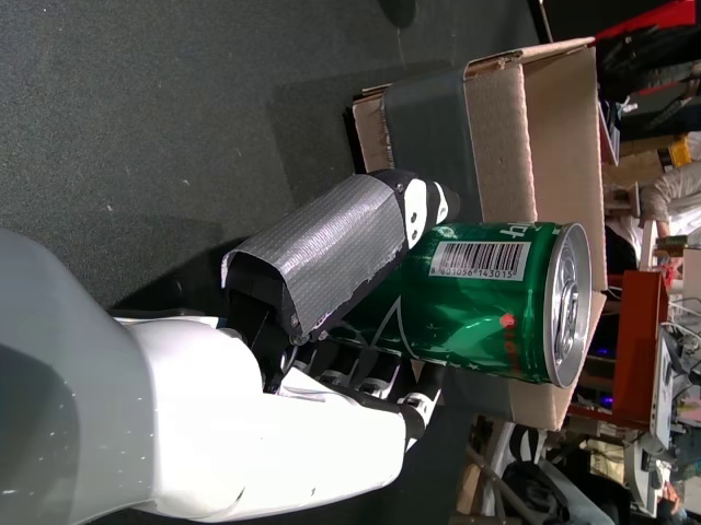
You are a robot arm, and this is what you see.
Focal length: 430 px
Need depth of point x=648, y=479 from the camera. Report lengths in cm. Tell me briefly.
About 155 cm.
Need depth of point x=515, y=107 from the camera. Report lengths in cm. Tell me briefly.
About 19 cm.
Need depth of point x=663, y=28 from the camera. Report lengths in cm. Tell me briefly.
About 148 cm.
Need depth of point x=644, y=466 from the camera. Report lengths in cm. Tell me briefly.
About 146 cm.
Need depth of point x=53, y=46 from the camera. Report lengths in cm. Tell me briefly.
About 14 cm.
Need depth of point x=54, y=213 from the camera. Report lengths in cm. Tell me briefly.
About 14 cm.
How far is point x=405, y=139 from me, looking through this camera in cm? Tell me briefly.
The camera is 23 cm from point x=405, y=139.
